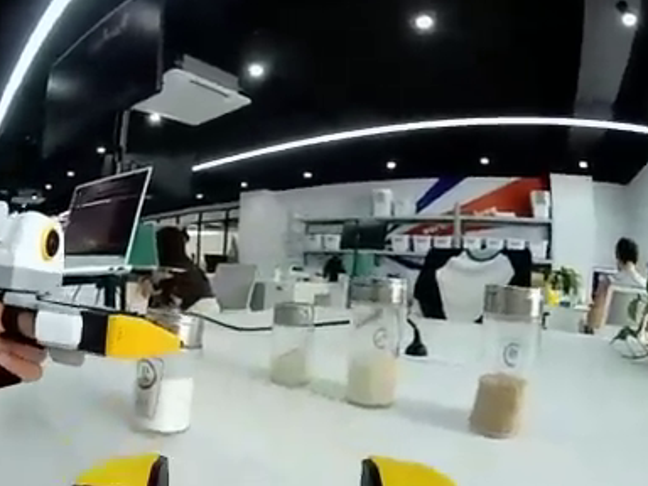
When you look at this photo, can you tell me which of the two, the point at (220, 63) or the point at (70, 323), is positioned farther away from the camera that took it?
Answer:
The point at (220, 63).
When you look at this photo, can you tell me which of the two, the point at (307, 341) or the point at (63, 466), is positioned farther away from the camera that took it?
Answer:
The point at (307, 341).
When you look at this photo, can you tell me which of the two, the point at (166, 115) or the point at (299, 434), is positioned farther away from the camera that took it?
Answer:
The point at (166, 115).
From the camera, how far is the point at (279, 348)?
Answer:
Roughly 0.358 m.
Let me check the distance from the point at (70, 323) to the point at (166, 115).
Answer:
Roughly 3.695 m.
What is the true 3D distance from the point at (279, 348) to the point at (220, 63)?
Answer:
Roughly 3.579 m.
